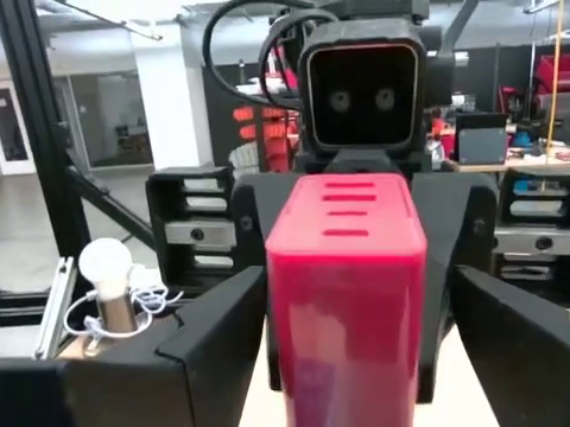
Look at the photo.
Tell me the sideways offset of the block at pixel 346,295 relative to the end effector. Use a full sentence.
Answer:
To be in line with the block at pixel 346,295, the fingertips should slide 6 millimeters to the left.
